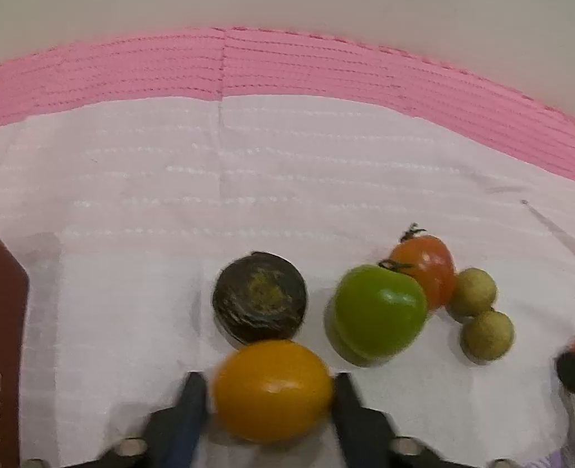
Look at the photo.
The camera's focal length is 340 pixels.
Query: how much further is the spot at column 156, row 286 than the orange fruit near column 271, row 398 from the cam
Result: 1.7 inches
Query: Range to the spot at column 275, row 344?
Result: 4.1 inches
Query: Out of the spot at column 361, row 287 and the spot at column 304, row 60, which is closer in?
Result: The spot at column 361, row 287
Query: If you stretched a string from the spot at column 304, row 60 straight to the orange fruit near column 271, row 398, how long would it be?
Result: 11.0 inches
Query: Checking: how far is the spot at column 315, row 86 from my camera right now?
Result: 9.8 inches
